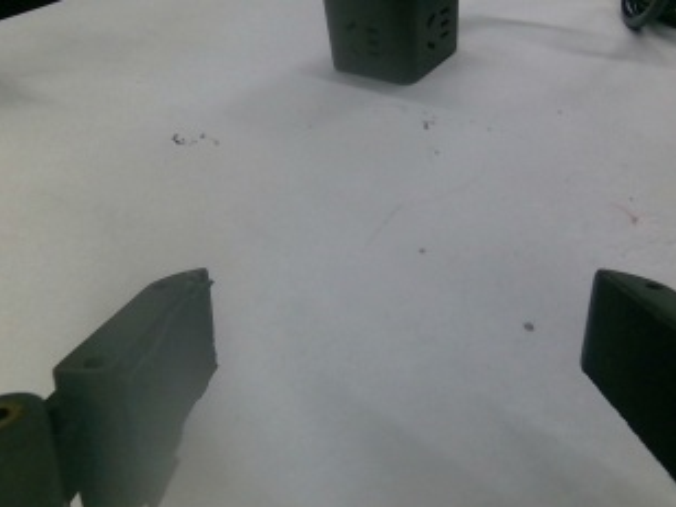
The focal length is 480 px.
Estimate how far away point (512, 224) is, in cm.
17.7
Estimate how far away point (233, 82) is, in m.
0.294
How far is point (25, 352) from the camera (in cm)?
16.2
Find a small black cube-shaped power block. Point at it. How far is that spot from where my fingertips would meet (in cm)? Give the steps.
Where the fingertips would meet: pixel (392, 290), depth ≈ 11.2 cm
Small black cube-shaped power block: pixel (391, 36), depth ≈ 24.6 cm
Ahead = object depth - fingertip depth = 24.6 - 11.2 = 13.4 cm
Right of the fingertips ≈ 1.0 cm
Down from the fingertips ≈ -12.4 cm
Straight-line distance = sqrt(ahead^2 + right^2 + down^2) = sqrt(13.4^2 + 1.0^2 + (-12.4)^2) = 18.3 cm
